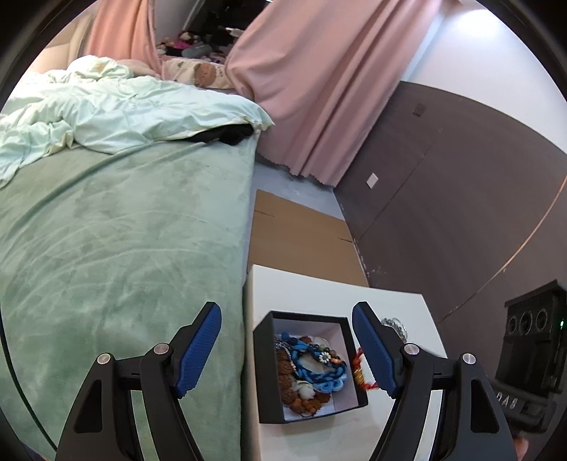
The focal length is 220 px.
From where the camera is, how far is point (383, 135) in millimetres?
1298

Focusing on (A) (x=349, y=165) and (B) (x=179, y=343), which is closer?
(B) (x=179, y=343)

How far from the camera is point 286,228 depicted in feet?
3.89

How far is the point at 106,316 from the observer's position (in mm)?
170

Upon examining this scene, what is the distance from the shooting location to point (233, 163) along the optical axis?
54.0 cm

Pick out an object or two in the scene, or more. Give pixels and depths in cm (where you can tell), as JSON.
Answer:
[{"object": "white table", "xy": [319, 287], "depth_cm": 35.2}, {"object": "blue braided necklace", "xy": [319, 372]}, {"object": "rumpled pale duvet", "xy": [117, 117]}, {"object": "box", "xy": [305, 316], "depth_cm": 23.2}, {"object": "green bed", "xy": [117, 241], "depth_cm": 23.7}]

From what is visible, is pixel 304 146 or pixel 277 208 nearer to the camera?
pixel 277 208

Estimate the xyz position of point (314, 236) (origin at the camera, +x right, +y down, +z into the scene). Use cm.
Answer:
(17.0, -6.0, 125.0)

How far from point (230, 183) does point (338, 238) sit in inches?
39.07

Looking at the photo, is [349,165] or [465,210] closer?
[465,210]

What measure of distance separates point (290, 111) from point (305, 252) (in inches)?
37.46

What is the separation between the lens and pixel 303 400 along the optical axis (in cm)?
19.0

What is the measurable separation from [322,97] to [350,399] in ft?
5.21

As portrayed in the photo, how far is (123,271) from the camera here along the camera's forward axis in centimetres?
21.7

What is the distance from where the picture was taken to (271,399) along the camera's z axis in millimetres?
162

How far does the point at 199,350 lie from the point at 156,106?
81.3 cm

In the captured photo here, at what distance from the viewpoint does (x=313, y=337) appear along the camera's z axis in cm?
26.2

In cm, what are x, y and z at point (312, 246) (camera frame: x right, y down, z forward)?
(14.8, 0.1, 117.1)
